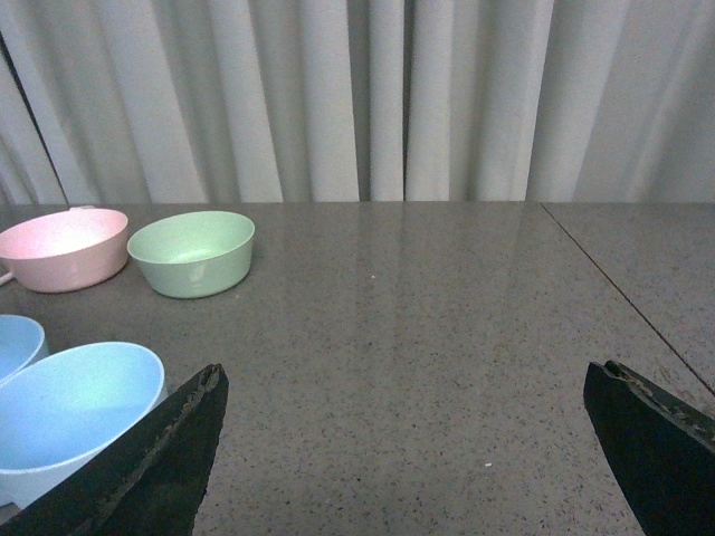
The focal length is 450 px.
How much farther forward along the gripper's pointing direction is the green bowl at pixel <209, 262> than the fingertips? roughly 26.2 cm
How far left or right should I steer the arm to line up with the green bowl at pixel <209, 262>? left by 13.8 cm
